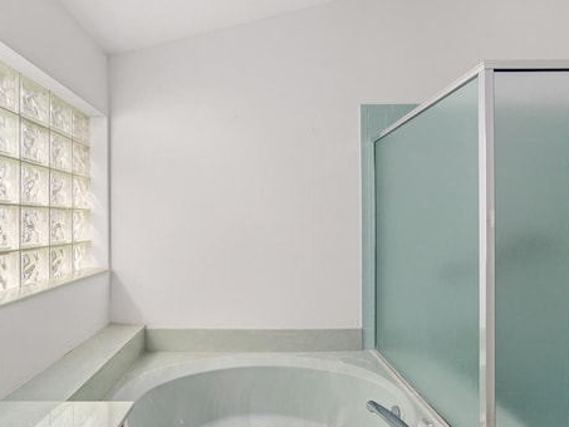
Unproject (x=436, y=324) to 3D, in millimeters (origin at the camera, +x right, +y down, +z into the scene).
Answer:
(564, 418, 1543)

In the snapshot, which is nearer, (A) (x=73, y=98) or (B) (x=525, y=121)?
(B) (x=525, y=121)

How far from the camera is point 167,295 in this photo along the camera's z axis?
231cm

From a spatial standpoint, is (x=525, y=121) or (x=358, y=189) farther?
(x=358, y=189)

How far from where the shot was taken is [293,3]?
7.44 ft

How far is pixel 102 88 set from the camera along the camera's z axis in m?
2.22

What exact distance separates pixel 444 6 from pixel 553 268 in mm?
1807

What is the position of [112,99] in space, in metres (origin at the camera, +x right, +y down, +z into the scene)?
(-1.02, -0.67, 2.32)

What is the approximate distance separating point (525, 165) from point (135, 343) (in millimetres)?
1953

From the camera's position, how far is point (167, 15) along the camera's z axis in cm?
205

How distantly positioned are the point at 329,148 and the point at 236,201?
62 cm

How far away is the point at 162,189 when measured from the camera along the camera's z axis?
2.32m

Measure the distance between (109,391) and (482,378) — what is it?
1505mm

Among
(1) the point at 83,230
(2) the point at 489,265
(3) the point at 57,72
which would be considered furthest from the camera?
(1) the point at 83,230

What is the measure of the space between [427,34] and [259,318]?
6.21 feet

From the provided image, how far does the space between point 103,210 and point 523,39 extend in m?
2.58

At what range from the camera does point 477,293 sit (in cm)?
123

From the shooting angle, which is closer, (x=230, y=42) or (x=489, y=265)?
(x=489, y=265)

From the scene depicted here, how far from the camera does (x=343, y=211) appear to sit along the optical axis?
2.36m

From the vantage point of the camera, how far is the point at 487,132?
1.18 m

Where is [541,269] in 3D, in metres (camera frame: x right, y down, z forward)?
(0.71, 0.16, 1.18)

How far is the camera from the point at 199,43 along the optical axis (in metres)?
2.34

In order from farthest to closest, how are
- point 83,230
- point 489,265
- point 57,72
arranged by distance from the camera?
point 83,230 > point 57,72 > point 489,265
